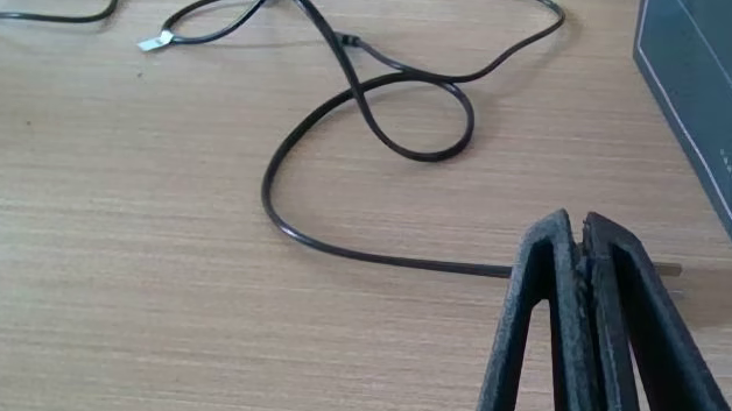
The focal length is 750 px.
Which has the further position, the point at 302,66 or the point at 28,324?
the point at 302,66

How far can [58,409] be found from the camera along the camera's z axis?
0.937ft

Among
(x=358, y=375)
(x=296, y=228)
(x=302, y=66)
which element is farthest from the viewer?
(x=302, y=66)

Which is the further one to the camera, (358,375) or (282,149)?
(282,149)

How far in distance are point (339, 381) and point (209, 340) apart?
0.182 feet

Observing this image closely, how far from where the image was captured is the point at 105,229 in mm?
352

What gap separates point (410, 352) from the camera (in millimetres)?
279

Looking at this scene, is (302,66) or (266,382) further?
(302,66)

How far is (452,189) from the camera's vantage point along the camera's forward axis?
13.44 inches

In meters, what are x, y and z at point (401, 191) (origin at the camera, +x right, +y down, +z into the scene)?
(0.017, -0.006, 0.344)

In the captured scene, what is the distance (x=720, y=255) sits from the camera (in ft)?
0.958

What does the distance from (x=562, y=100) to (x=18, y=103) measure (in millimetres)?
282

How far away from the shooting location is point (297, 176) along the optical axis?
1.186 feet

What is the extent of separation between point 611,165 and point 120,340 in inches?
8.65

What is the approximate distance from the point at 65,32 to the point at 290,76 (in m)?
0.147

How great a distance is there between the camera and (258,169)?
368mm

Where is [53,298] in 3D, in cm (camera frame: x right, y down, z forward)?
(-12.2, 3.8, 32.6)

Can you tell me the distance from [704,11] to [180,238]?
0.241m

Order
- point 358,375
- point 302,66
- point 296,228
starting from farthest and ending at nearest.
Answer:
point 302,66 > point 296,228 > point 358,375

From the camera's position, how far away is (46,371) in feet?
0.981

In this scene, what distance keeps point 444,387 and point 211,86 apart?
0.749 feet

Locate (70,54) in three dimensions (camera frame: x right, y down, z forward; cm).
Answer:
(-15.9, -8.3, 46.4)

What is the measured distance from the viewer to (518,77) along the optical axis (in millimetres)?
397
